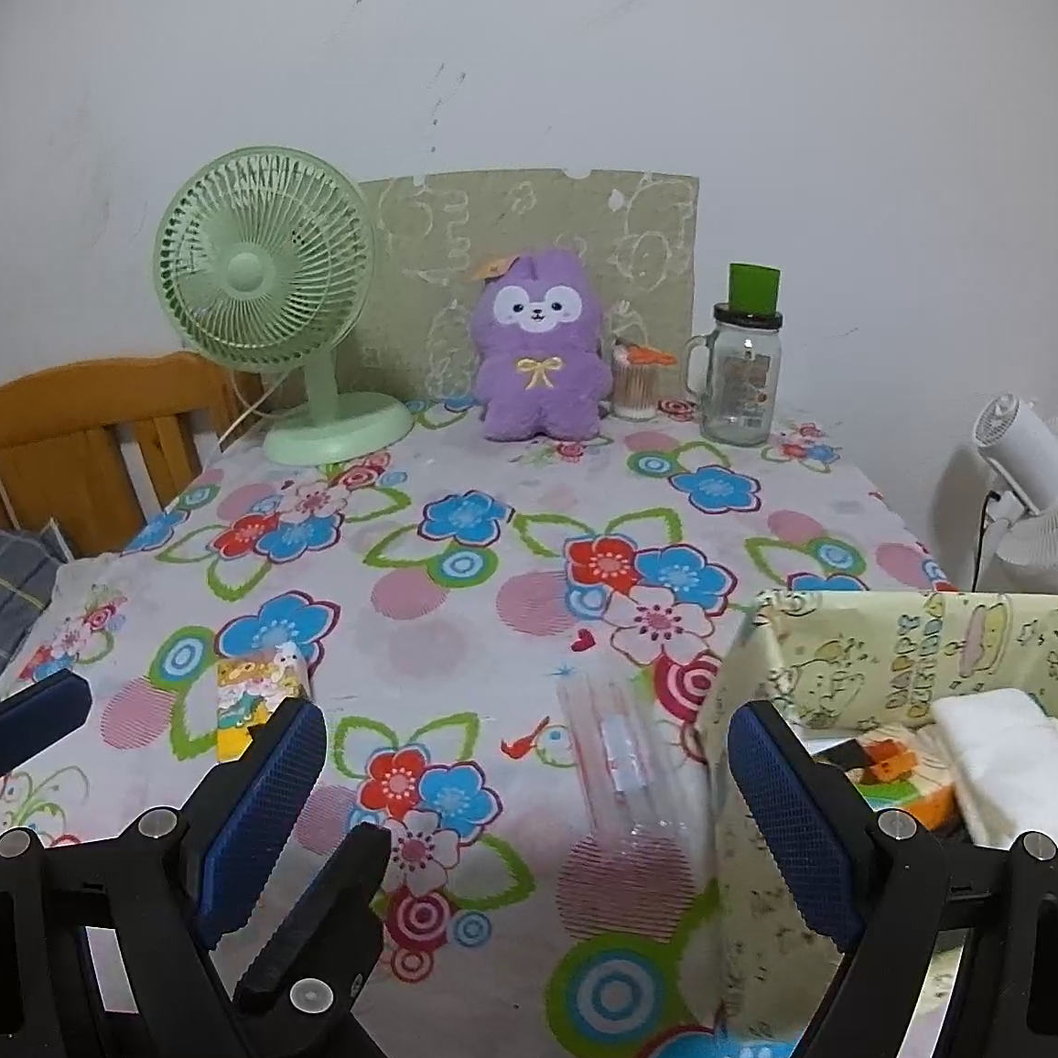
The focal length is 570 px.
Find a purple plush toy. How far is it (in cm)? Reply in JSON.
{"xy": [537, 317], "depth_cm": 54.0}
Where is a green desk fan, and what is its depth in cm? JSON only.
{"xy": [263, 254], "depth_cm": 38.6}
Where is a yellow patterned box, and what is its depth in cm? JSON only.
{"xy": [837, 660], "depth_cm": 20.9}
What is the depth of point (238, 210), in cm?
36.6
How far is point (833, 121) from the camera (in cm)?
44.9
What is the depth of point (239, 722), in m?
0.25
